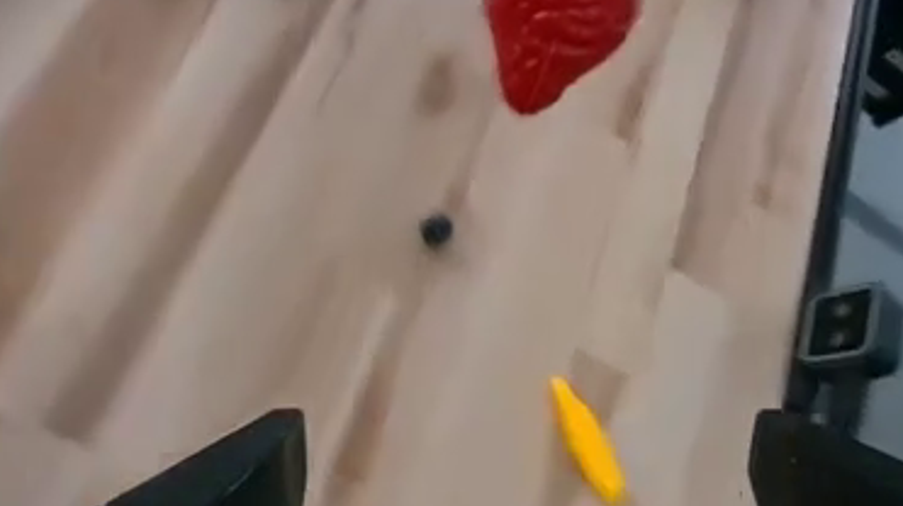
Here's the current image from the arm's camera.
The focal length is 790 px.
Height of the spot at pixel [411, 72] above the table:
0 millimetres
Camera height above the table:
340 millimetres
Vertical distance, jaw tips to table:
245 millimetres
